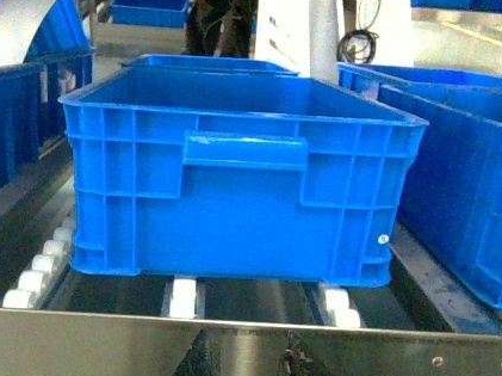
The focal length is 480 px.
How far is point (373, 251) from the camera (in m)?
0.457
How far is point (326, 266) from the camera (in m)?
0.461
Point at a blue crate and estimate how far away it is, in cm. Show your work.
Pixel: (240, 176)
Edges: (76, 169), (402, 183)
Span in the image = √((402 - 76)² + (183 - 169)²) = 326 px
Real span ≈ 28.8 cm
Distance = focal length · real span / span in the image = 480 · 28.8 / 326 = 42.4 cm
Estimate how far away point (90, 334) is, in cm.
37.2
